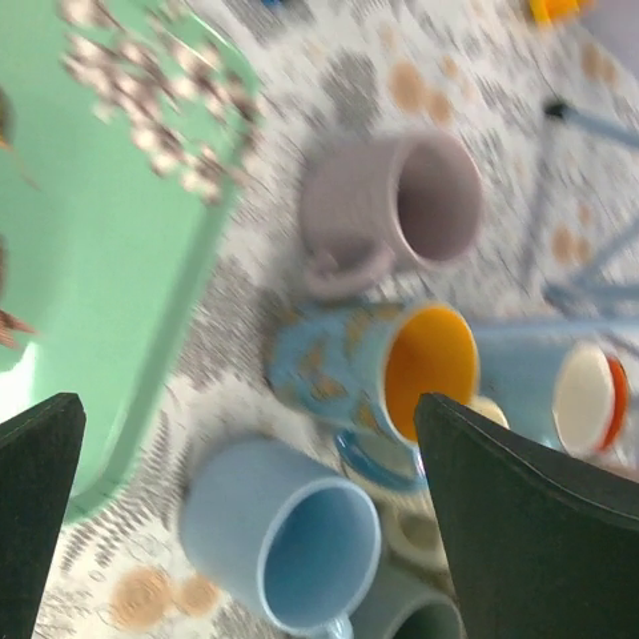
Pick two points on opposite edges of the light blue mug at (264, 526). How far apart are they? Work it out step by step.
True size ≈ 12.8 cm
Endpoints: (190, 486), (371, 585)
Size in the image = √((371 − 190)² + (585 − 486)²) = 206 px
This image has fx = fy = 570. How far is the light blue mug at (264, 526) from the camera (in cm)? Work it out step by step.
Distance from the camera = focal length × true size / size in the image = 570 × 12.8 / 206 = 35.4 cm
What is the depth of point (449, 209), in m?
0.406
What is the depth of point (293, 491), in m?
0.320
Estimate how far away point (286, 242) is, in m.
0.407
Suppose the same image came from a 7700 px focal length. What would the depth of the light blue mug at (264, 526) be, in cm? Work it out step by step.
Distance from the camera = focal length × true size / size in the image = 7700 × 12.8 / 206 = 478.4 cm
